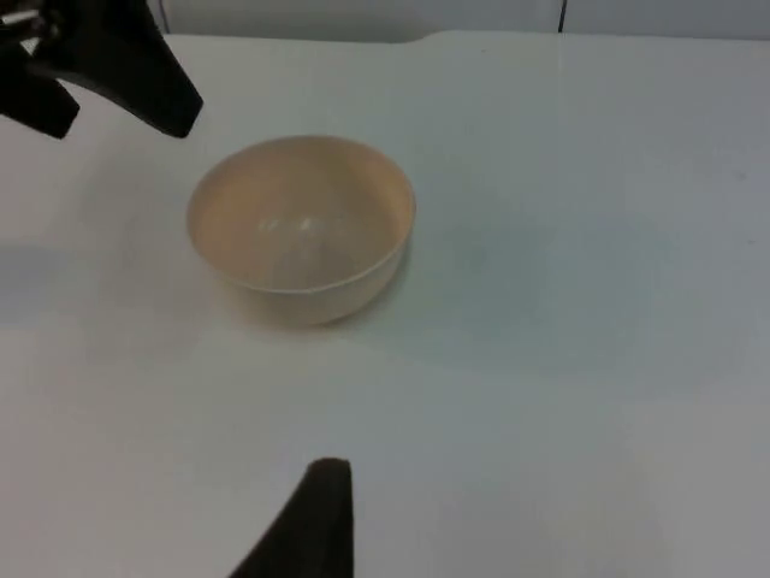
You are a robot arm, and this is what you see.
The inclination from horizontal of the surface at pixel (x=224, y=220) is 73 deg.
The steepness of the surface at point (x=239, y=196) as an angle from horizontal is 77 deg.
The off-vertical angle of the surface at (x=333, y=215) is 18 deg.
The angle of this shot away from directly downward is 42 deg.
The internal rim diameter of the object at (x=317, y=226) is 0.13 metres.
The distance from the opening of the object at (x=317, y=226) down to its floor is 0.07 metres.
